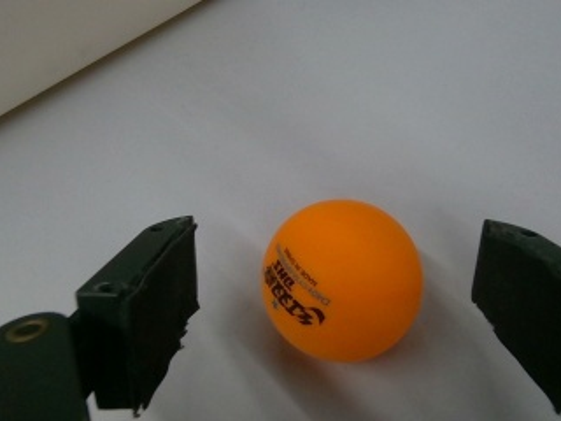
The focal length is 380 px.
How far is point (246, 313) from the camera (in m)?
0.114
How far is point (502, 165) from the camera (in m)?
0.136
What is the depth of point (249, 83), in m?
0.166
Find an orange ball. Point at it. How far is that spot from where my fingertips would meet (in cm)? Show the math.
Where the fingertips would meet: at (327, 232), depth ≈ 11.2 cm
Orange ball: at (342, 264), depth ≈ 8.1 cm
Ahead = object depth - fingertip depth = 8.1 - 11.2 = -3.1 cm
Right of the fingertips ≈ 0.1 cm
Down from the fingertips ≈ 0.5 cm
Distance = sqrt(ahead^2 + right^2 + down^2) = sqrt((-3.1)^2 + 0.1^2 + 0.5^2) = 3.1 cm
